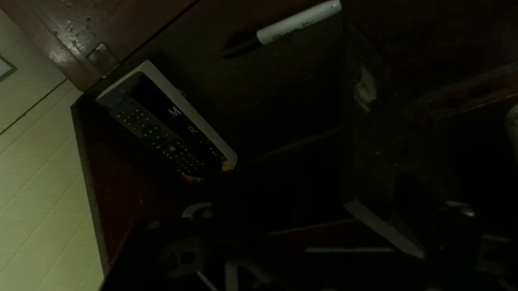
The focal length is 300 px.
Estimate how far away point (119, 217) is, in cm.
42.6
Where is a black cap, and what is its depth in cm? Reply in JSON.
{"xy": [243, 46], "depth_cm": 32.6}
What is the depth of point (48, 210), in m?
0.747
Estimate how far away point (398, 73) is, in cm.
33.1
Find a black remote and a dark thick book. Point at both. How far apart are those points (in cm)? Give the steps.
Black remote: pixel (157, 133), depth ≈ 40.3 cm
Dark thick book: pixel (190, 108), depth ≈ 41.5 cm
Gap in the image plane ≈ 5.4 cm
Depth gap = 41.5 - 40.3 = 1.2 cm
Total distance = √(gap in the image plane² + depth gap²) = √(5.4² + 1.2²) = 5.5 cm
